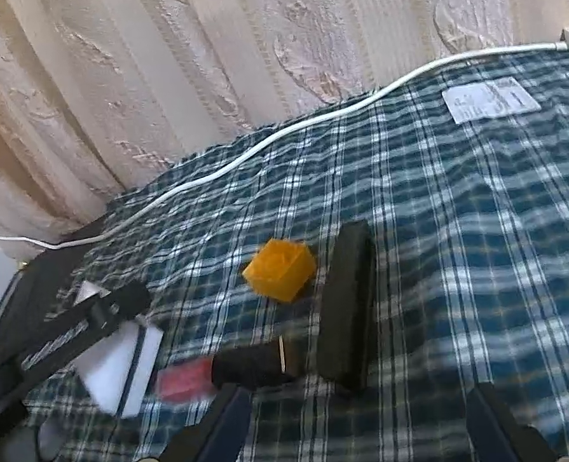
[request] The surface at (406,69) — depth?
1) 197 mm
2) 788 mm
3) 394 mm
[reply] 3) 394 mm
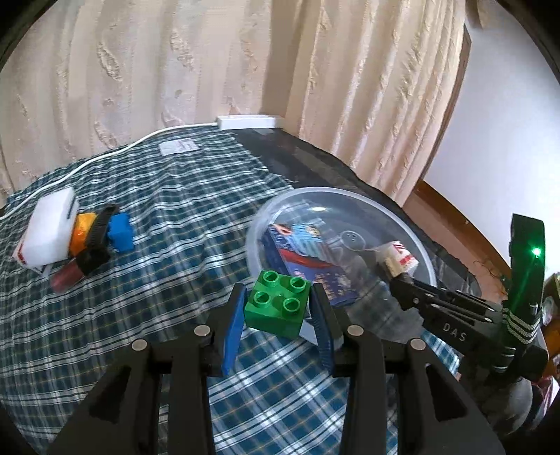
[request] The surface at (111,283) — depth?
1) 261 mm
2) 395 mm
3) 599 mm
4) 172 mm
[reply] 4) 172 mm
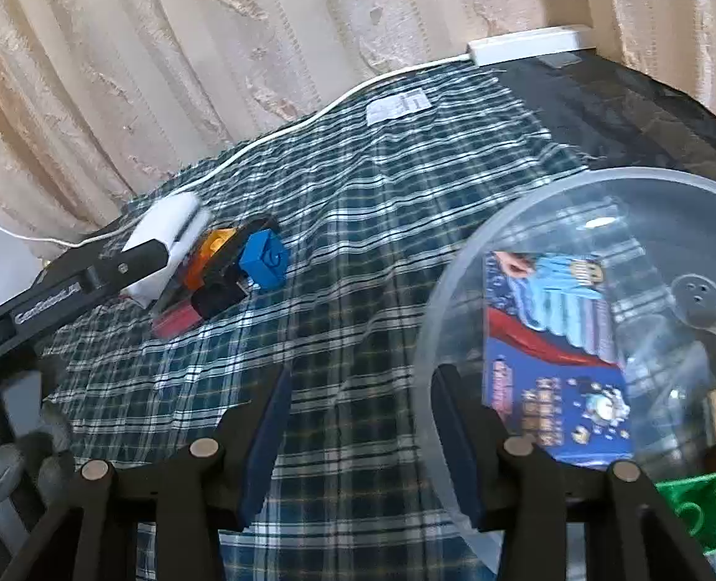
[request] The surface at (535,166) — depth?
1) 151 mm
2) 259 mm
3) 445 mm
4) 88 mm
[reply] 2) 259 mm
